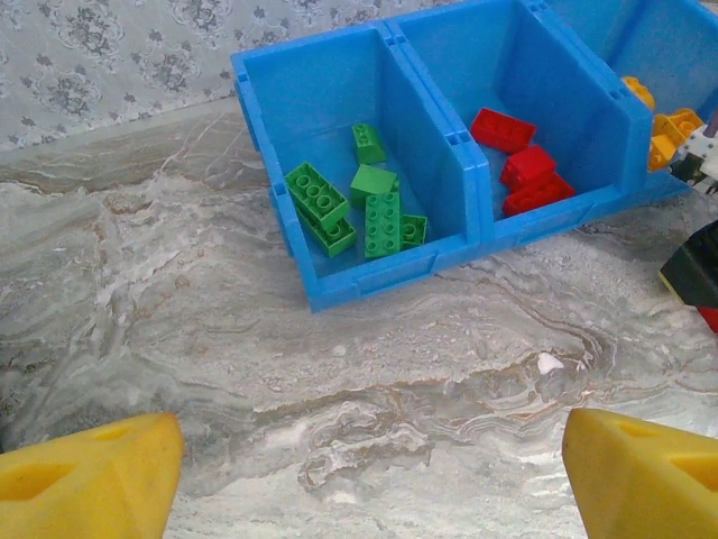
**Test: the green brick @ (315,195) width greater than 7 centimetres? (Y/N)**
N

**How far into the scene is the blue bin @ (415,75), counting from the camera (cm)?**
~38.7 centimetres

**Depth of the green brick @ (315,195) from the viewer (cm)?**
~40.8 centimetres

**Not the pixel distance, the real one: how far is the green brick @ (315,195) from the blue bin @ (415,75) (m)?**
~0.138 metres

